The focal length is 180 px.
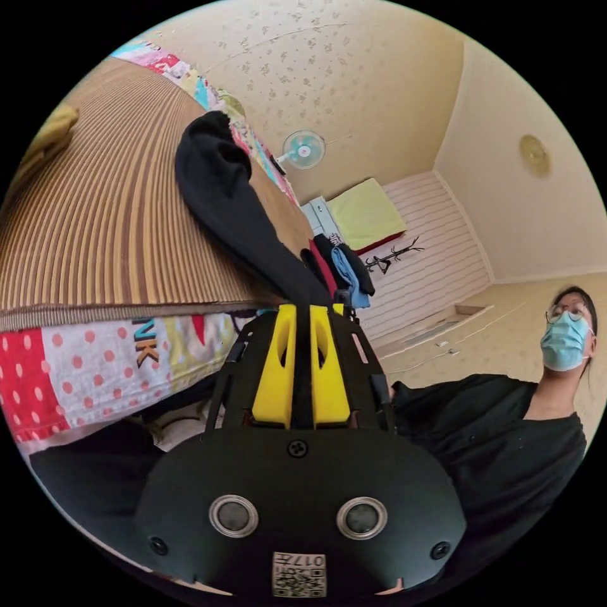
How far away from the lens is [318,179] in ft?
7.298

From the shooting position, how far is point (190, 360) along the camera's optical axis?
0.219 m

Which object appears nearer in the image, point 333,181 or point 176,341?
point 176,341

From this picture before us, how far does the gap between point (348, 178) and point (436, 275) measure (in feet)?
7.223

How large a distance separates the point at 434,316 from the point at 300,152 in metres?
3.152

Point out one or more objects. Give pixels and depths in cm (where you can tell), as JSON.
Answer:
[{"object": "wall fan", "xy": [303, 149], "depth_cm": 133.5}, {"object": "patchwork quilt", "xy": [76, 373]}, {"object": "black pants", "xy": [231, 202]}, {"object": "striped bamboo mat", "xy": [95, 234]}]

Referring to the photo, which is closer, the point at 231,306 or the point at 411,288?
the point at 231,306

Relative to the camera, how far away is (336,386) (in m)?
0.072

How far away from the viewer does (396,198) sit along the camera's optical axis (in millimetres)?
2680

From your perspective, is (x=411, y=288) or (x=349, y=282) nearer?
(x=349, y=282)

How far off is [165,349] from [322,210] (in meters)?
2.881

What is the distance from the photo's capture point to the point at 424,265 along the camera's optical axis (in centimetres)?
265.1

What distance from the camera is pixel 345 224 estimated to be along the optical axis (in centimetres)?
268.6

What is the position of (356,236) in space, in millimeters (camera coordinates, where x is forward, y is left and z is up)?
(2679, -799, 1173)

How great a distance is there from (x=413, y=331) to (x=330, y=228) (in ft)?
7.219

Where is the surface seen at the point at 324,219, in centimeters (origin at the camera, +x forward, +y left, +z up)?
(256.3, -26.9, 139.3)

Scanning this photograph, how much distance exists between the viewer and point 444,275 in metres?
2.563

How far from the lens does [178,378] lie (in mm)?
201
